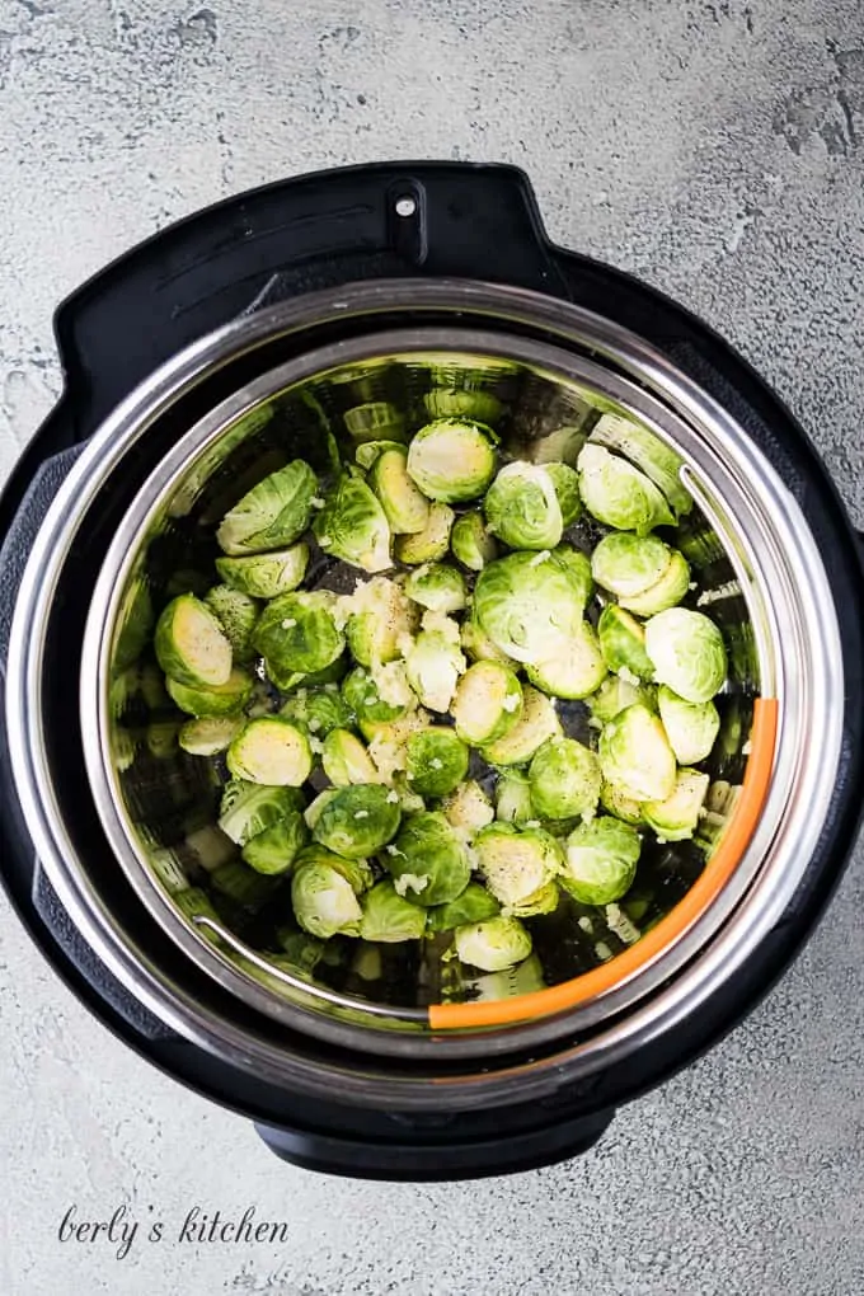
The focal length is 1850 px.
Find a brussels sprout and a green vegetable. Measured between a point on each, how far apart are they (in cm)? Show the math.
Brussels sprout: at (529, 604), depth ~ 67.1 cm
Green vegetable: at (271, 512), depth ~ 67.1 cm
Difference across the image ~ 9.9 cm
Depth difference = 67.1 - 67.1 = 0.0 cm
Distance = sqrt(difference across the image**2 + depth difference**2) = sqrt(9.9**2 + 0.0**2) = 9.9 cm
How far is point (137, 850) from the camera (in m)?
0.624
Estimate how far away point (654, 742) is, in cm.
67.4
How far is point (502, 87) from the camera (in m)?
0.730
